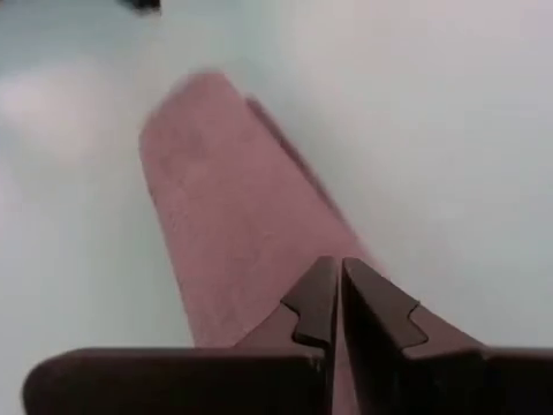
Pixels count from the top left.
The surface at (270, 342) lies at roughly 6.0 centimeters from the camera.
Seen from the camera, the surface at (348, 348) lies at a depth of 8.9 centimeters.
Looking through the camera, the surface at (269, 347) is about 5.8 centimeters away.
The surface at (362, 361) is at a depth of 7.8 centimeters.
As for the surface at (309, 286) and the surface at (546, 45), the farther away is the surface at (546, 45).
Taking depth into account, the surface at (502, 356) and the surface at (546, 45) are 26.4 centimeters apart.
